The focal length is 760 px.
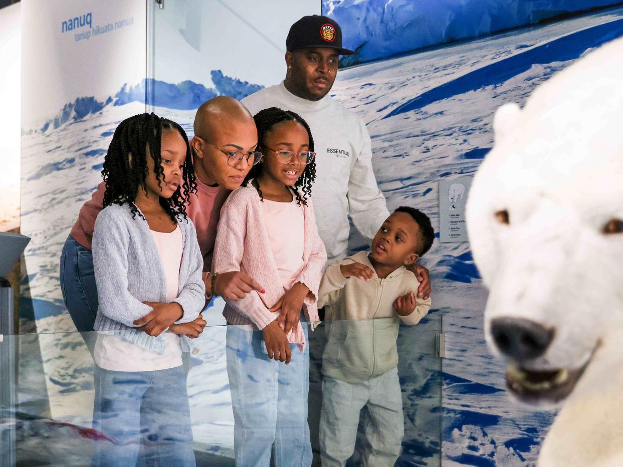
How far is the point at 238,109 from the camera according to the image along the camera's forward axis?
2.31 m

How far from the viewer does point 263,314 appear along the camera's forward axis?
2.18 meters

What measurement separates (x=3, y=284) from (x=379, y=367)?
54.5 inches

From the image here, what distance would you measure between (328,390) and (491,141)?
42.2 inches

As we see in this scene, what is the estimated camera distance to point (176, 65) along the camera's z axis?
13.3ft

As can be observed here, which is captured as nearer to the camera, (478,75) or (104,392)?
(104,392)

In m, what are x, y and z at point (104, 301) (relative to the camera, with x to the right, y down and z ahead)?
(-0.52, 0.17, 1.89)

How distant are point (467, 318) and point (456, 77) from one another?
88 centimetres

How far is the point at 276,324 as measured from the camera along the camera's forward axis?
2197 mm

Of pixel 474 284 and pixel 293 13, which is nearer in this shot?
pixel 474 284

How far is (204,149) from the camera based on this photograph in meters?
2.37

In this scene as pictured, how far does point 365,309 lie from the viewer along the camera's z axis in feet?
8.75

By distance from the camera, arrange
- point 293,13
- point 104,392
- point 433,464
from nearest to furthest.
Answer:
point 104,392 < point 433,464 < point 293,13

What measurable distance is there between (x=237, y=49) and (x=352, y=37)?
1.08m

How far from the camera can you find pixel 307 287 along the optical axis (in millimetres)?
2353

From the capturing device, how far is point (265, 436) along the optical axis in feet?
7.02

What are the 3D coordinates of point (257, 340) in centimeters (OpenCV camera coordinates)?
(-15, 31, 216)

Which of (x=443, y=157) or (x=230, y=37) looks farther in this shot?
(x=230, y=37)

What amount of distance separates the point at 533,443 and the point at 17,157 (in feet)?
12.7

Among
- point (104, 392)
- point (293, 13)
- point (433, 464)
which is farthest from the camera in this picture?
point (293, 13)

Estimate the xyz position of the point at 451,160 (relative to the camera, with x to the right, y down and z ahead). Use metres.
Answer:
(0.51, -0.27, 2.86)

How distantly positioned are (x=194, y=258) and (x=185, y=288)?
0.36 ft

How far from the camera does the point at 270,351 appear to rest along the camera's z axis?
7.17ft
